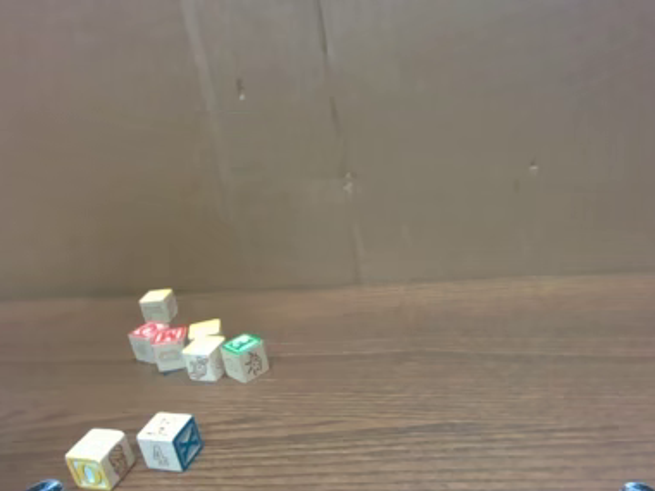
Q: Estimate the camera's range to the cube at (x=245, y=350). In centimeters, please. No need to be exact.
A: The cube at (x=245, y=350) sits about 49 cm away.
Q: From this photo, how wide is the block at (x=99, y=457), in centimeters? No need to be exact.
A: Somewhere near 5 cm.
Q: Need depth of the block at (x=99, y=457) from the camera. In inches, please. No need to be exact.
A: Somewhere near 15 in.
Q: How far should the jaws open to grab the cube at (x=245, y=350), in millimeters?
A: 38 mm or so.
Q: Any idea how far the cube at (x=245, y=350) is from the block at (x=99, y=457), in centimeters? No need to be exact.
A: 15 cm
